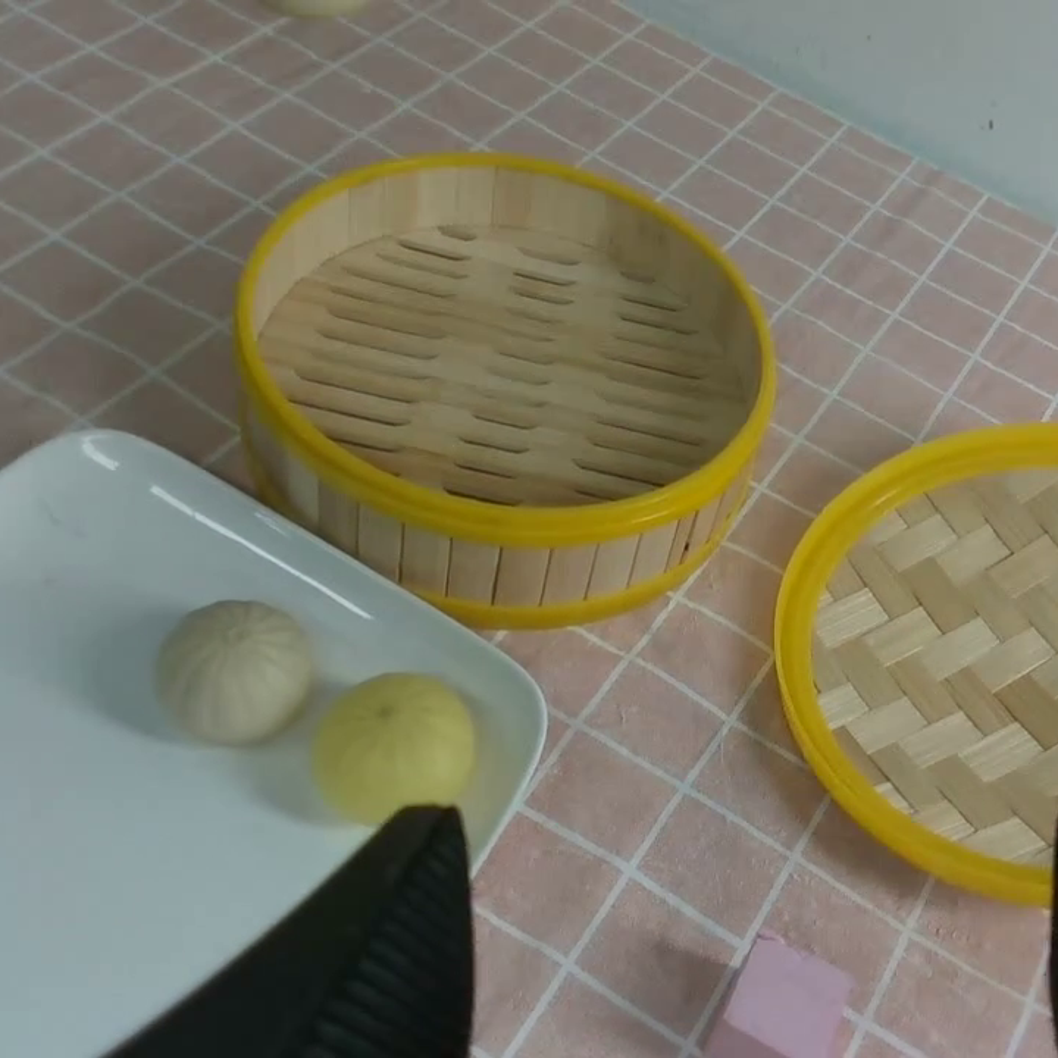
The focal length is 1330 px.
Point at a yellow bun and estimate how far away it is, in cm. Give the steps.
Position in the image: (391, 747)
Endpoints: (313, 770), (472, 722)
Span in pixels = √((472 − 313)² + (770 − 722)²) = 166 px
Physical span ≈ 5.5 cm
Distance = focal length × physical span ÷ span in pixels = 1330 × 5.5 ÷ 166 = 44.1 cm
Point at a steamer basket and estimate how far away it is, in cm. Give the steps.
Position in the image: (509, 354)
Endpoints: (263, 238), (733, 514)
Span in pixels = √((733 − 263)² + (514 − 238)²) = 545 px
Physical span ≈ 22.9 cm
Distance = focal length × physical span ÷ span in pixels = 1330 × 22.9 ÷ 545 = 55.9 cm
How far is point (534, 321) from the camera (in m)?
0.622
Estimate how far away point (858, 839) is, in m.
0.509
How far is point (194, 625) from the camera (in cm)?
46.6
